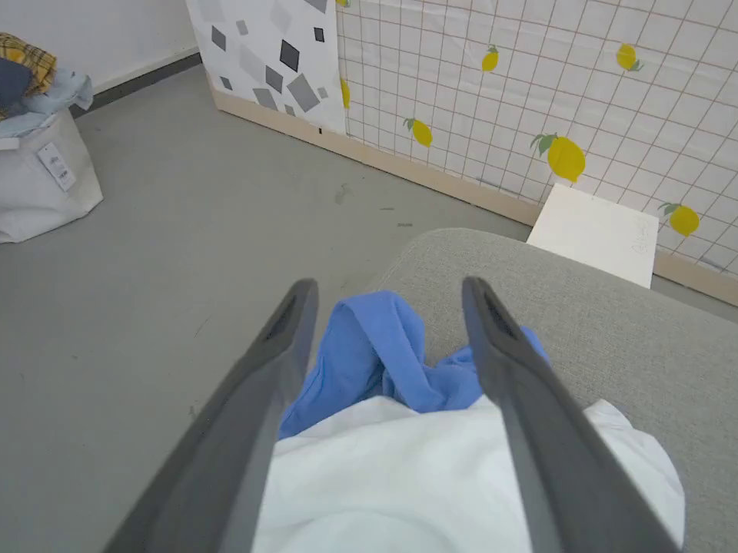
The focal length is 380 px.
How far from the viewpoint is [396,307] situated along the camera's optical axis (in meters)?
0.234

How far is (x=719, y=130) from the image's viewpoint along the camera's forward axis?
0.600 metres

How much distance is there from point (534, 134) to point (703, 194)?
0.336 metres

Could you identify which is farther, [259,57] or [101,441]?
[259,57]

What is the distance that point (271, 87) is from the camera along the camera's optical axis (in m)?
1.082

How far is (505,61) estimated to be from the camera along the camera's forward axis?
0.711 metres

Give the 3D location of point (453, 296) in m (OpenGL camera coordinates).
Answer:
(0.082, -0.018, -0.365)

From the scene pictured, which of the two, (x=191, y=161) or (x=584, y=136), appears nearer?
(x=584, y=136)

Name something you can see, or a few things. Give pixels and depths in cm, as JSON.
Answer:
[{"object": "white bag", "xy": [16, 191], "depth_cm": 82.0}, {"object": "white box", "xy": [596, 234], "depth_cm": 72.2}, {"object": "lemon-patterned wall", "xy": [654, 93], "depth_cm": 61.7}, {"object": "grey floor", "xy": [154, 254], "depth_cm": 89.5}]

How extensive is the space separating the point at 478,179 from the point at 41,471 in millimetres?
1031

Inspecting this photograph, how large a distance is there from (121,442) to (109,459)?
0.094 ft

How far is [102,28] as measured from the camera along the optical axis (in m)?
1.232

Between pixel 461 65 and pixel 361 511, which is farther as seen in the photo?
pixel 461 65

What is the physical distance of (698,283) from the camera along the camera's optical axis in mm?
797

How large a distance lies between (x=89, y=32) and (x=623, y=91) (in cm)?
159.1

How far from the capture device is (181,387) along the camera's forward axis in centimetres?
68.4

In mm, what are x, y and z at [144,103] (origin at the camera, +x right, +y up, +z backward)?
(-861, 665, -1402)

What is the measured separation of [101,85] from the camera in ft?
4.326
